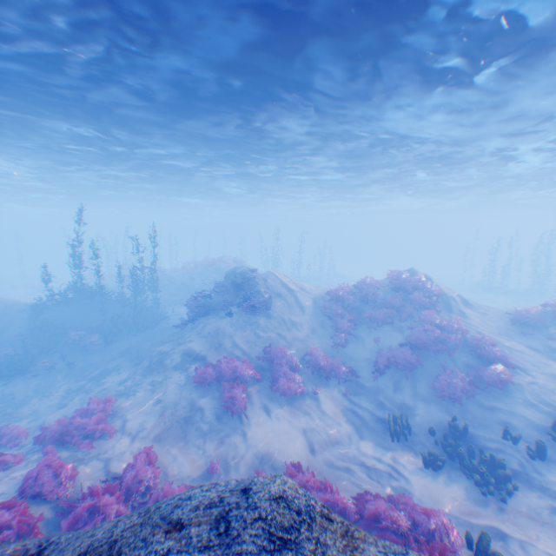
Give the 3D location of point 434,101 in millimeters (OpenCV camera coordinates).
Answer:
(7104, -8009, 12594)

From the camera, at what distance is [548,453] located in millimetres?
9000

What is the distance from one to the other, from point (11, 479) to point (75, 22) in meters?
12.6

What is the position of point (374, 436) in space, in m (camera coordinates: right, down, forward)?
(3.70, 6.05, 10.61)

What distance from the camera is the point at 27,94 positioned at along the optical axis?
1217 centimetres

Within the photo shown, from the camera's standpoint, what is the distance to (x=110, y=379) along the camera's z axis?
552 inches

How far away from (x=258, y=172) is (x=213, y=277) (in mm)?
11437

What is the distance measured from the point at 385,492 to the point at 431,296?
11.7 meters

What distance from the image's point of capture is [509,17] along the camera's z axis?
25.9 feet

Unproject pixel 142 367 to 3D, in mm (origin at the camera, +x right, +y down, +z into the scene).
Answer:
(-6739, 4485, 13867)

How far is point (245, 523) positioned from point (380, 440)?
9287 millimetres

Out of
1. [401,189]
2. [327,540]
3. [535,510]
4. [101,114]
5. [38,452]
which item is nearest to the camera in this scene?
[327,540]

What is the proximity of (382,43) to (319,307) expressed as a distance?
12042mm

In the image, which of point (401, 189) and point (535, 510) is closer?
point (535, 510)

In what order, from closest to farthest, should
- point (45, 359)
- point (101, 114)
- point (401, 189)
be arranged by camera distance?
point (101, 114)
point (45, 359)
point (401, 189)

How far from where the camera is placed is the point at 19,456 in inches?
321

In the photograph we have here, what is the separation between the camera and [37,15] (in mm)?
7887

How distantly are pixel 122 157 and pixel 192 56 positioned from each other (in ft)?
49.2

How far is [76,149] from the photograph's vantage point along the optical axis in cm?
1964

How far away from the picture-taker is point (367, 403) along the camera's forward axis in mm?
12203

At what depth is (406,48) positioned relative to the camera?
360 inches

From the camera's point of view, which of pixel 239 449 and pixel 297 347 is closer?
pixel 239 449

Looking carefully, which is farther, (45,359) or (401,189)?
(401,189)
